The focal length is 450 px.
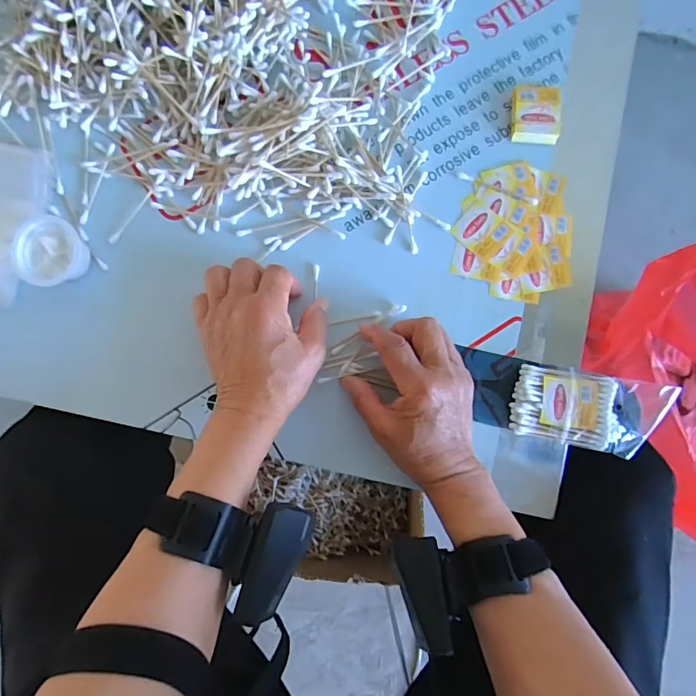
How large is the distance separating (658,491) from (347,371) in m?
0.27

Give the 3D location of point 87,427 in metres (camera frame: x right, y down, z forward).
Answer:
(-0.211, 0.065, 0.367)

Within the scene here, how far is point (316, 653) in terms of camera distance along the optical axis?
775 millimetres

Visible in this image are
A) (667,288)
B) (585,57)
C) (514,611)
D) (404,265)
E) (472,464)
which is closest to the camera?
(514,611)

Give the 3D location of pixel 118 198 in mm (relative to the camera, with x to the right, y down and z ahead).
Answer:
(-195, -127, 384)

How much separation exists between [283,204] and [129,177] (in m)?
0.13

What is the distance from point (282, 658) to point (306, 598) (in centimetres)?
46.8

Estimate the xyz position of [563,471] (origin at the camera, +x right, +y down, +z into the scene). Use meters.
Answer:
(0.179, 0.103, 0.375)

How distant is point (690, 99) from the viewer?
37.23 inches

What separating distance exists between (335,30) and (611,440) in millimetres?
422

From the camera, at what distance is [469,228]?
15.54 inches

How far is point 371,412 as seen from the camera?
13.50 inches

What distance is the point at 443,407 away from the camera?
12.67 inches

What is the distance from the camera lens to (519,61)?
41.1 centimetres

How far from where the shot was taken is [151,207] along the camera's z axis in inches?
15.07

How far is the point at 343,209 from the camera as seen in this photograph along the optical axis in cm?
38.7

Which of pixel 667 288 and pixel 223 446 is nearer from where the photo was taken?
pixel 223 446

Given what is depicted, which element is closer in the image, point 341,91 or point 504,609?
point 504,609

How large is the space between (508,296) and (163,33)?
14.45 inches

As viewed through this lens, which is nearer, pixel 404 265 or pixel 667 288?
pixel 404 265

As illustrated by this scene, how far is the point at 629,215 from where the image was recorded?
1.00 m

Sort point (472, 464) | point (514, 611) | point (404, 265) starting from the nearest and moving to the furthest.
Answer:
point (514, 611)
point (472, 464)
point (404, 265)

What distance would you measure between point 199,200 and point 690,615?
3.541ft
